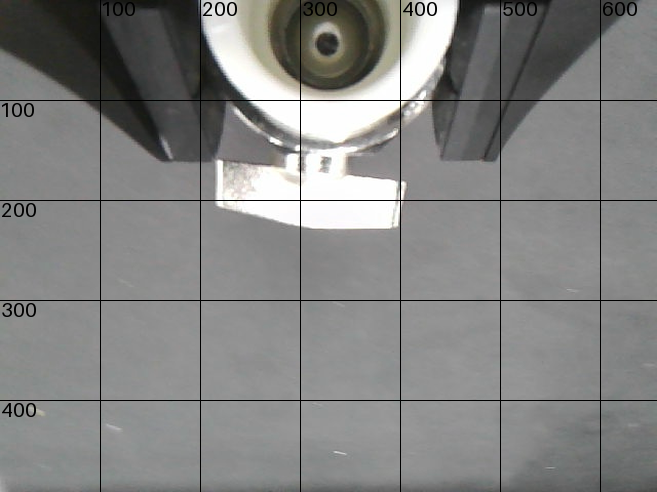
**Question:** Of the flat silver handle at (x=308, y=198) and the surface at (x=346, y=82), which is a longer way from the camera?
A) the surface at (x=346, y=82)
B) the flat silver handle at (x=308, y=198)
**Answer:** B

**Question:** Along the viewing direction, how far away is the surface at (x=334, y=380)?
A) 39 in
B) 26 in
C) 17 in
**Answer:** B

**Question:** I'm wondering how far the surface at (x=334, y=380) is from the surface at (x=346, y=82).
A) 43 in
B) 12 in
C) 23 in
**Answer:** C

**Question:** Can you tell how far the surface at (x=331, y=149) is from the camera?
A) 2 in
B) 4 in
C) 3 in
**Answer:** B

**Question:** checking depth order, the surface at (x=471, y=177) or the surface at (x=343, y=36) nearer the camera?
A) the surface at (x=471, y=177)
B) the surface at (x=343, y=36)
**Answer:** B

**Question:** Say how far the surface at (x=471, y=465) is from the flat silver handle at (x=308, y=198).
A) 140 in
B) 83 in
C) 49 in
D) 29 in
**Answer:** D

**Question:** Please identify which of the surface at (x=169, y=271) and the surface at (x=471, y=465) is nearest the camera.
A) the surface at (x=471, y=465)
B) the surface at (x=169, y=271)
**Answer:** B

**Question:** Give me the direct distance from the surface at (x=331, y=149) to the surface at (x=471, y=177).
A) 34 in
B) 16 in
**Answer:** B

